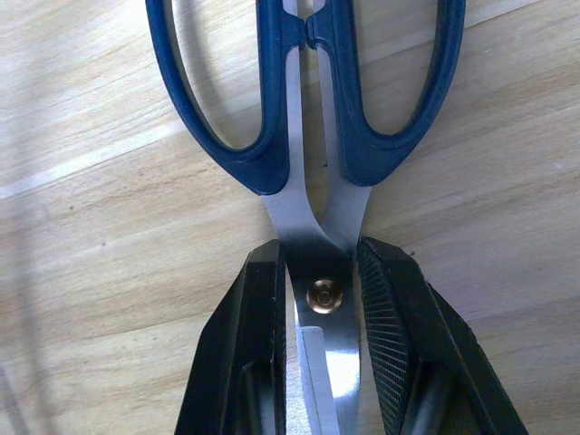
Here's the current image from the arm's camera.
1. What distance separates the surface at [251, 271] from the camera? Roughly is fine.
8 cm.
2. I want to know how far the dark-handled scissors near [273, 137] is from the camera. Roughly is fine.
9 cm.
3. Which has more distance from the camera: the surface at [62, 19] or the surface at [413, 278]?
The surface at [62, 19].
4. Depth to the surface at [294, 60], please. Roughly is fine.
9 cm.
